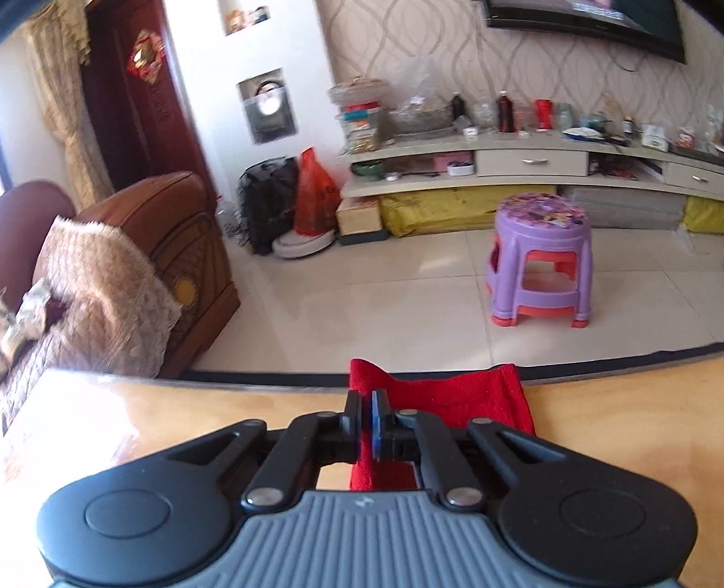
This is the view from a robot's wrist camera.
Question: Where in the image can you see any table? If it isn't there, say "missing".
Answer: column 179, row 409

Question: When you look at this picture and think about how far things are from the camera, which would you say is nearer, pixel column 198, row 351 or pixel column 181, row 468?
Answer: pixel column 181, row 468

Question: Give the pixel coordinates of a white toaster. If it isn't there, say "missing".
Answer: missing

